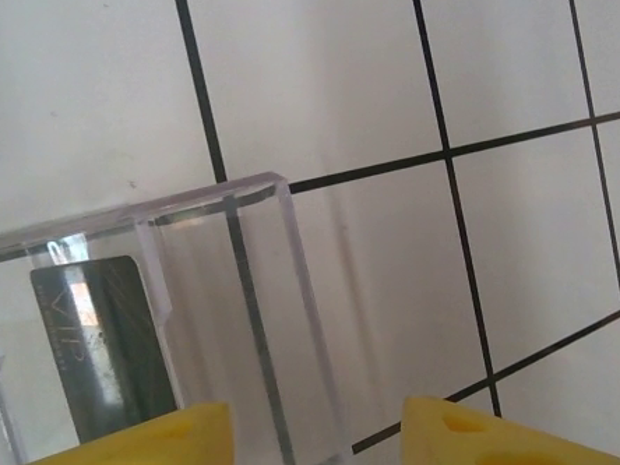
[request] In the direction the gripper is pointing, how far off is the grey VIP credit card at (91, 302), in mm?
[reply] 54
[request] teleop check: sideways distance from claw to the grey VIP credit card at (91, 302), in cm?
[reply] 5.9 to the left
